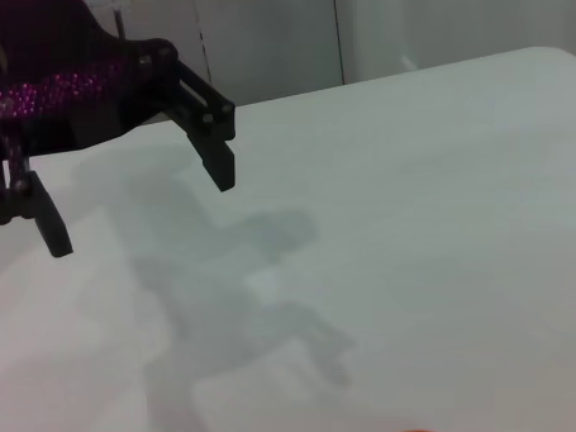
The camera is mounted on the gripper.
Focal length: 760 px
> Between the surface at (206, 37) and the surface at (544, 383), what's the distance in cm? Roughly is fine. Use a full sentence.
Measured in 3D, the distance from the surface at (206, 37) to the surface at (544, 383) is 140 centimeters.
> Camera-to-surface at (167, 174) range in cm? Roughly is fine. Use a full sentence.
The estimated depth of the surface at (167, 174) from the camera is 64 centimeters.
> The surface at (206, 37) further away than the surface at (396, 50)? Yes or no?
Yes
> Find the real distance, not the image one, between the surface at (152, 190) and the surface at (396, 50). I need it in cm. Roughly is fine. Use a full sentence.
The surface at (152, 190) and the surface at (396, 50) are 89 centimeters apart.
